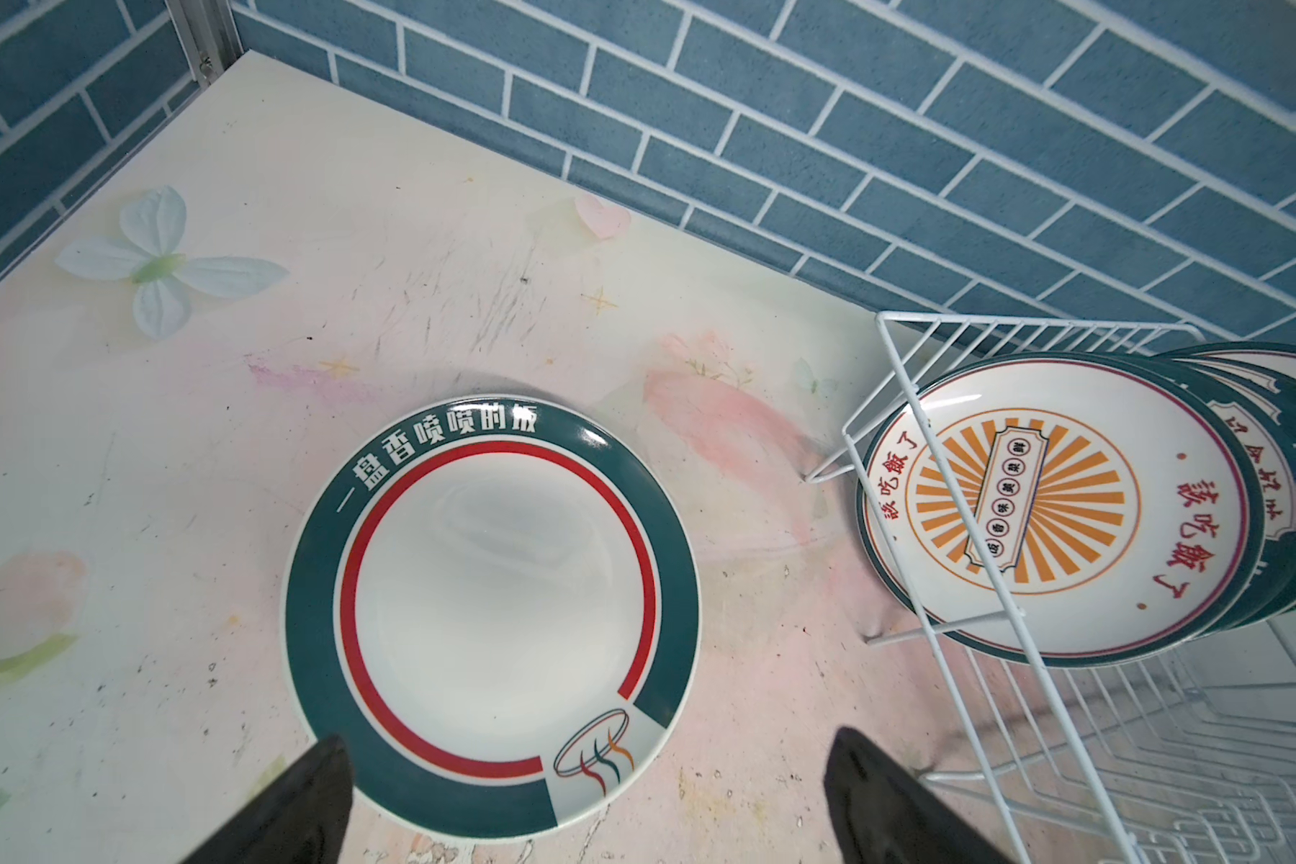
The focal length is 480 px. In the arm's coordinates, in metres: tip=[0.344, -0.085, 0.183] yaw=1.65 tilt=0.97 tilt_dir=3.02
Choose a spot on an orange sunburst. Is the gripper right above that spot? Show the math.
Orange sunburst: pixel (1020, 510)
Spot straight below the gripper: (488, 746)
Offset right in the image ≈ 0.320 m
Offset up in the image ≈ 0.122 m
Image right, in the arm's axes = (cos(yaw), sin(yaw)) = (cos(1.65), sin(1.65)) = (-0.079, 0.997)
Image up, in the arm's axes = (-sin(yaw), cos(yaw)) = (-0.997, -0.079)
Move = offset right × image right + offset up × image up = 0.320 × (-0.079, 0.997) + 0.122 × (-0.997, -0.079) = (-0.147, 0.309) m
Goal = tip + move = (0.344, -0.085) + (-0.147, 0.309) = (0.197, 0.224) m
Length of the move = √((-0.147)² + 0.309²) = 0.342 m
Lined up (within 0.02 m)? 0.342 ≥ 0.02, so no
